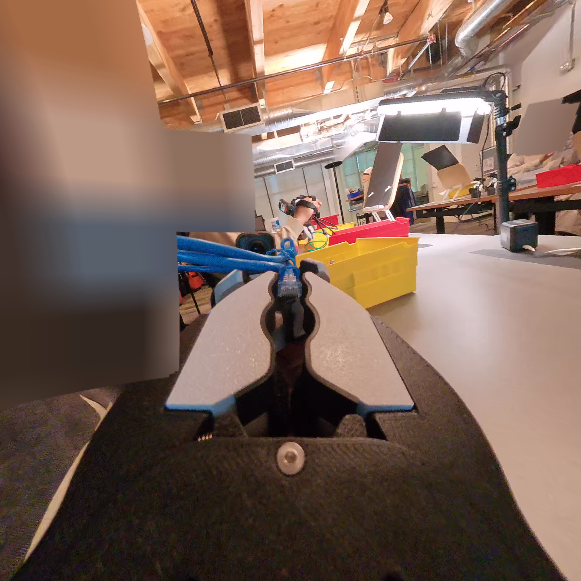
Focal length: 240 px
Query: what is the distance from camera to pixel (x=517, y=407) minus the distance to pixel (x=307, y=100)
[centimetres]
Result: about -395.9 centimetres
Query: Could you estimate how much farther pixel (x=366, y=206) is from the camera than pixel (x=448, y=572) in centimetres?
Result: about 123.8 centimetres
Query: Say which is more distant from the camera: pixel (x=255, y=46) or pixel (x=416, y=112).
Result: pixel (x=255, y=46)
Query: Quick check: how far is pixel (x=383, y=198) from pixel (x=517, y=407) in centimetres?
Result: about 108.1 centimetres
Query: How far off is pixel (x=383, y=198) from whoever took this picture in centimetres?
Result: about 111.7 centimetres
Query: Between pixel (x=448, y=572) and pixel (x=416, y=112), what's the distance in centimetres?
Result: about 93.1 centimetres
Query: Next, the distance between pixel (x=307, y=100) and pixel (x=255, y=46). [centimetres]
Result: about 136.8 centimetres
